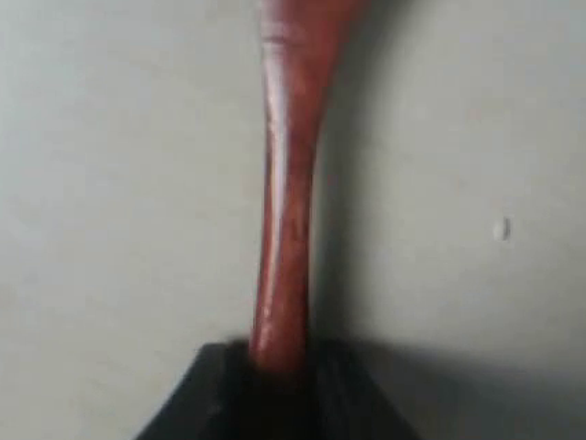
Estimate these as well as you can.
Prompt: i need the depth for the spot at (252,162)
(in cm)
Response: Around 11cm.

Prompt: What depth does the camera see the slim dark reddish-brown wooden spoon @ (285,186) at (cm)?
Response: Around 10cm.

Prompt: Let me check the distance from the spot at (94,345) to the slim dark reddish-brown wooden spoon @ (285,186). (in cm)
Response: Around 5cm.

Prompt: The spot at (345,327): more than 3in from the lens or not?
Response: Yes.

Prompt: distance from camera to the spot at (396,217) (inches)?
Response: Around 4in.

